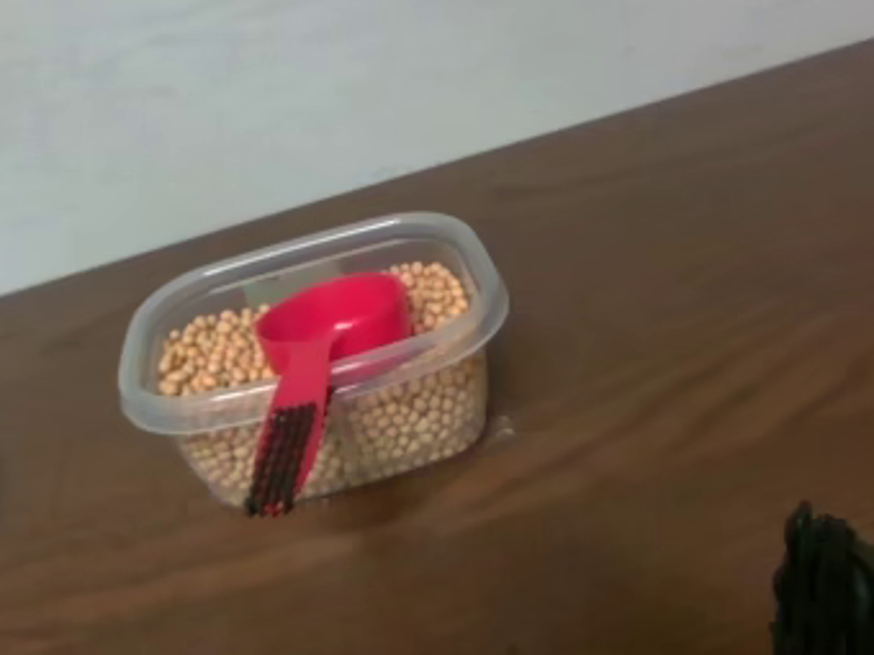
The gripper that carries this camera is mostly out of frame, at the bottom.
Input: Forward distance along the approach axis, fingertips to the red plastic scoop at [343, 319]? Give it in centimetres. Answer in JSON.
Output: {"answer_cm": 24.8}
